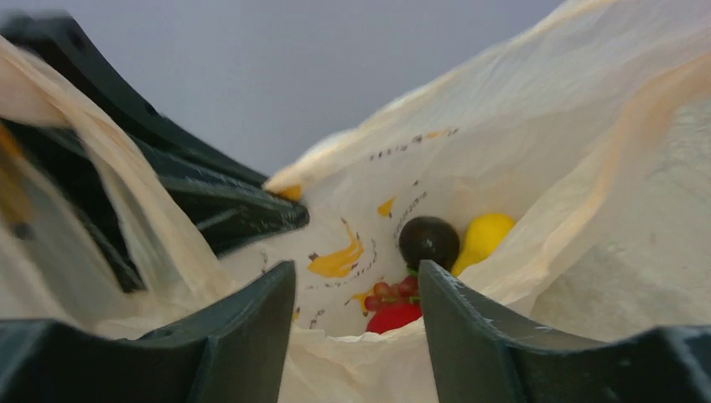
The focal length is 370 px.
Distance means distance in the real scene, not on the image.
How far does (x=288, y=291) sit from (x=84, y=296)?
78 millimetres

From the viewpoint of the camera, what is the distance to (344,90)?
524 mm

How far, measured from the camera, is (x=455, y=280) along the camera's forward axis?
116mm

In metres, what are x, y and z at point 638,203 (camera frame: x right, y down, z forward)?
(0.299, -0.003, 0.390)

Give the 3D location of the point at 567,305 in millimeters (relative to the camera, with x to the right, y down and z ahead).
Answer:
(201, 97, 355)

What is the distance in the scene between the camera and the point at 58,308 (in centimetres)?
12.9

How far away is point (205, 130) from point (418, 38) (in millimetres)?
321

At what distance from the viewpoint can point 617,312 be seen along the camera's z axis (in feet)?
1.101

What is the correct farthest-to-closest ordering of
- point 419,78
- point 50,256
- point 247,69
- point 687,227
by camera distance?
point 419,78 → point 247,69 → point 687,227 → point 50,256

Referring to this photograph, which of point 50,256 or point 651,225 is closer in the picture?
point 50,256

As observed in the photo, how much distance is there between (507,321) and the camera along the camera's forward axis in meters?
0.082

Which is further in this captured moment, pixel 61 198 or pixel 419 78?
pixel 419 78

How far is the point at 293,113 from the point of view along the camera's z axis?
51.8 centimetres

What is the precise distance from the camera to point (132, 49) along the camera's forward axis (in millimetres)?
395

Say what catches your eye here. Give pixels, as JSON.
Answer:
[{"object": "red tomato-like ball", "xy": [394, 318]}, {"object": "glossy dark purple round fruit", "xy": [428, 242]}, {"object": "yellow lemon-like fruit", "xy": [486, 236]}]

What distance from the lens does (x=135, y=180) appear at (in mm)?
121

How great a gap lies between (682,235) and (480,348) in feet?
1.334

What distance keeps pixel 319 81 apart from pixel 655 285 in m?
0.447
